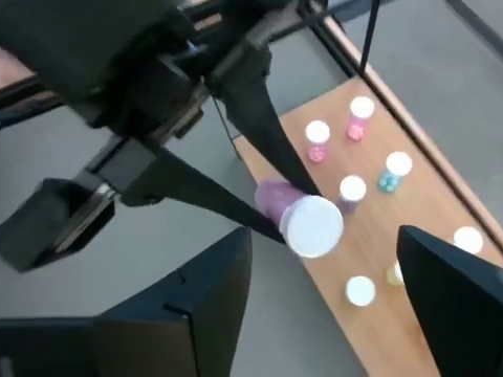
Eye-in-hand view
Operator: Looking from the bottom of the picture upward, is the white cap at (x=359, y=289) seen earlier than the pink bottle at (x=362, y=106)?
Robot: Yes
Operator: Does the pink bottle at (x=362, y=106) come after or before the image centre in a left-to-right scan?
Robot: After
